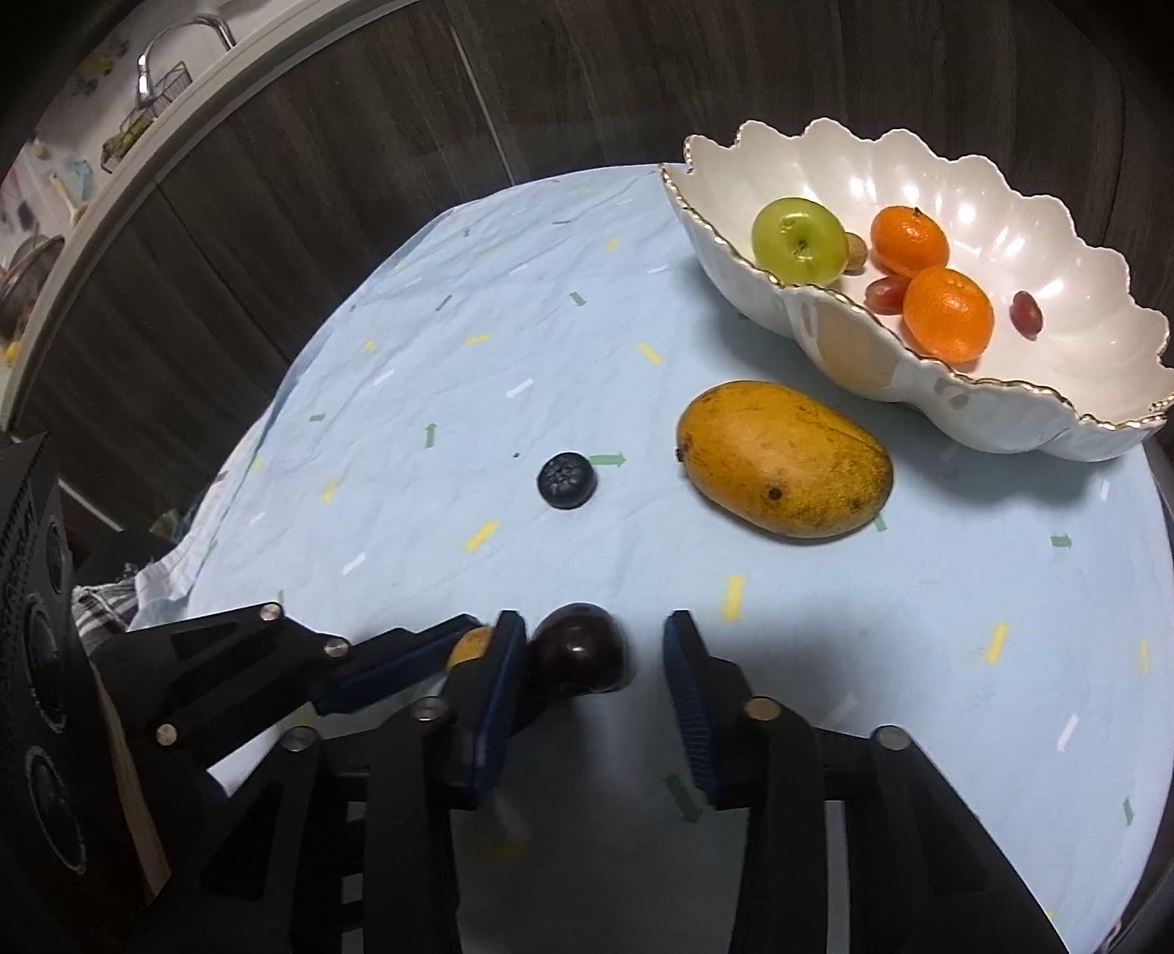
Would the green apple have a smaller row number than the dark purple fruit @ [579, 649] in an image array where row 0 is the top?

Yes.

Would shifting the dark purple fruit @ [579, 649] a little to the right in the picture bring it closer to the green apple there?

Yes.

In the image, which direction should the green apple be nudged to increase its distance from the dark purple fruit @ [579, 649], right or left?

Right.

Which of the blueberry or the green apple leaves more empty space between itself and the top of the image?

The blueberry.

